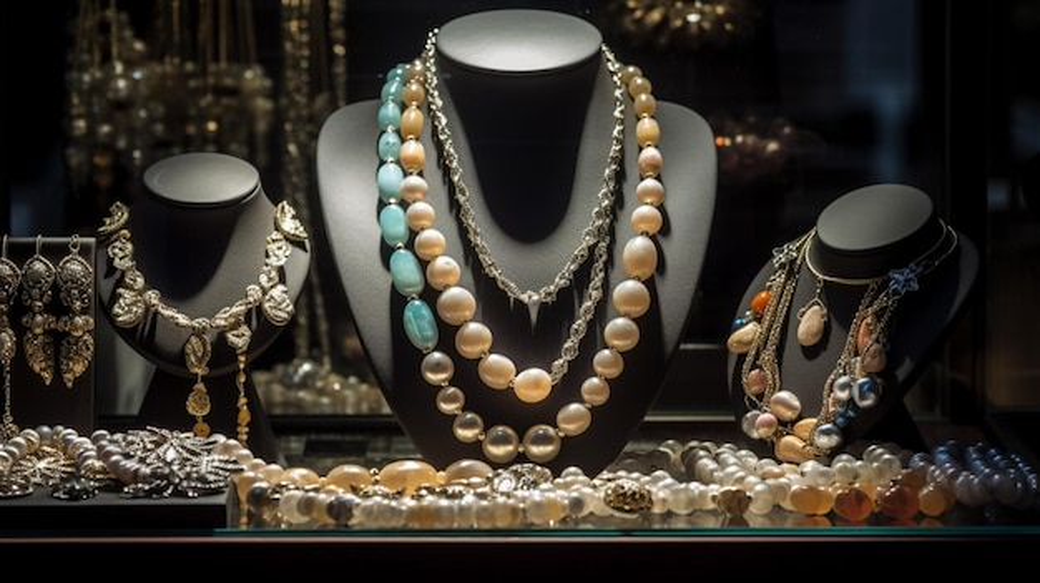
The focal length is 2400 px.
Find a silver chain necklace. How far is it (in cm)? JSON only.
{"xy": [587, 238], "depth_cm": 159.3}
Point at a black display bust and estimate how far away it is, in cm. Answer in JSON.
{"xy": [524, 226], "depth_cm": 160.5}
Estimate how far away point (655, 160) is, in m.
1.603
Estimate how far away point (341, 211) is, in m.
1.581
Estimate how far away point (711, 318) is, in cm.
180.6
